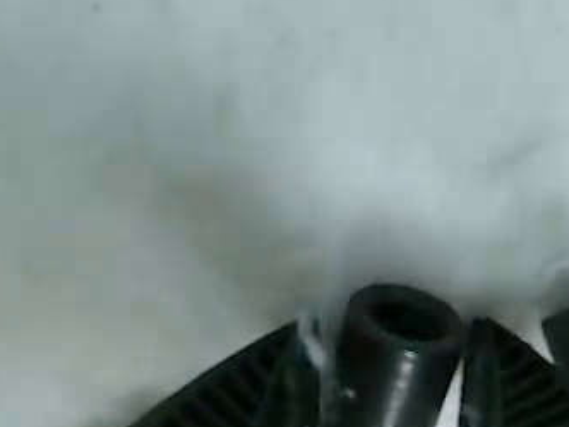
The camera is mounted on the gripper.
60 millimetres — is the black cylindrical sleeve @ [383, 408] closer than that to the camera?
A) No B) Yes
A)
how far between the point at [88, 0] and the black cylindrical sleeve @ [383, 408]
A) 34 millimetres B) 70 millimetres
B)
What's the distance to the point at [35, 288] from the camera position?
A) 126 millimetres B) 216 millimetres C) 369 millimetres
A)
Distance of the point at [508, 282] from the lens?
A) 115 millimetres B) 61 millimetres C) 32 millimetres
A)
How far do you reckon the point at [79, 162] is from the point at [508, 282]?
A) 66 millimetres B) 31 millimetres
A)
Please tell me the depth of the point at [305, 204] as seen from the camera.
A) 346 millimetres B) 199 millimetres C) 66 millimetres D) 114 millimetres
D)
